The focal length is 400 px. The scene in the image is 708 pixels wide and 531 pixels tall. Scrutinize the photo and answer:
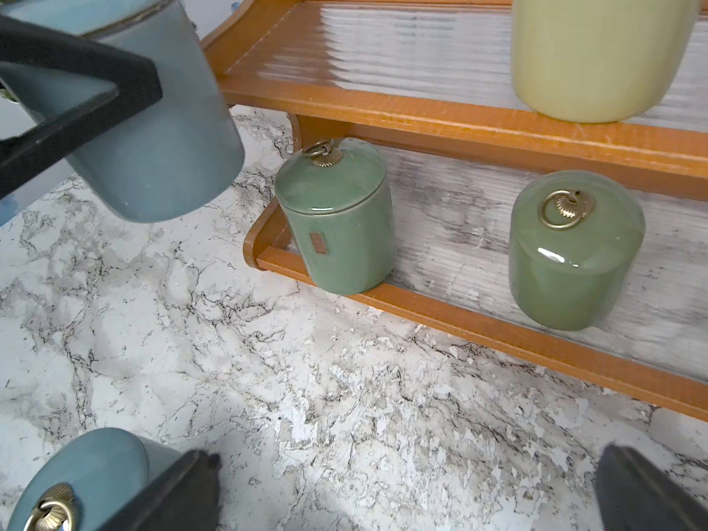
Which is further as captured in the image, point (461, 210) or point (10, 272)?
point (10, 272)

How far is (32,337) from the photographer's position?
42.0 centimetres

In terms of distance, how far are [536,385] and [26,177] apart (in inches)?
11.36

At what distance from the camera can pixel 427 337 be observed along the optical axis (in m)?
0.312

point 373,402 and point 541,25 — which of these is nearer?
point 541,25

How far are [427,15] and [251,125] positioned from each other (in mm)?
313

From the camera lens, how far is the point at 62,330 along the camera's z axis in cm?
41.5

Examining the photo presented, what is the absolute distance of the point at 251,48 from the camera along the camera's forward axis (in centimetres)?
30.4

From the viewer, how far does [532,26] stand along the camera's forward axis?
0.162 metres

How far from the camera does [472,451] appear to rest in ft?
0.857

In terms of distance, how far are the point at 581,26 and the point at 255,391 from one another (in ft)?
0.990

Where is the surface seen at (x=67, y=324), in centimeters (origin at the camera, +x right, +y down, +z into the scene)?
(-26.7, 5.0, 41.8)

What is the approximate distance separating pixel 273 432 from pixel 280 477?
3.0 cm

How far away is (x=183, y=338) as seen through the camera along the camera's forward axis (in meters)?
0.372

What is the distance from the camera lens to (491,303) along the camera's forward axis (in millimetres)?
308

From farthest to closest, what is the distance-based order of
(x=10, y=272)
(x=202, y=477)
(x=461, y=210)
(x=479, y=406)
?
(x=10, y=272) → (x=461, y=210) → (x=479, y=406) → (x=202, y=477)

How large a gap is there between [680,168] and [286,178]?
0.221 m

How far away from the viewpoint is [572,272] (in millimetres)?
213

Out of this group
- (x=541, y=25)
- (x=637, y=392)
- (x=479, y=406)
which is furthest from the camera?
(x=479, y=406)

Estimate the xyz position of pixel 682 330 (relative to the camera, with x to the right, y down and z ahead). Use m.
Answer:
(0.229, 0.042, 0.259)

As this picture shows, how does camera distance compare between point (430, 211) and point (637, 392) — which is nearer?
point (637, 392)

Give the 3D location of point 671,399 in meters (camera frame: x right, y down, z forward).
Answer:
(0.187, 0.074, 0.222)

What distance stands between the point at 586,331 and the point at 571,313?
1.84 inches
